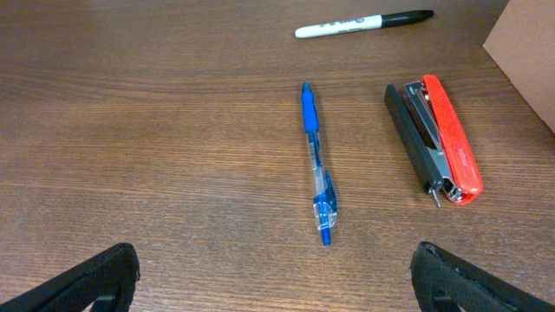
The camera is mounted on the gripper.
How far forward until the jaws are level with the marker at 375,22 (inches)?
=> 9.5 inches
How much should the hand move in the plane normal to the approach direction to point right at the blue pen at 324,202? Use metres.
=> right: 0.033 metres, down: 0.041 metres
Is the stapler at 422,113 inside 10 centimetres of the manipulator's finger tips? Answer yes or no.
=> no
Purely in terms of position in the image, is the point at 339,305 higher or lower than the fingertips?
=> lower
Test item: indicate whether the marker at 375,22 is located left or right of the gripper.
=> right
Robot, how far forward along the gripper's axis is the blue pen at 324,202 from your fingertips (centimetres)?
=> 8.9 centimetres
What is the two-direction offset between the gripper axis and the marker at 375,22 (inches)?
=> right: 3.8 inches, up: 2.7 inches
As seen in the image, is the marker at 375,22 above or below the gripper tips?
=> above
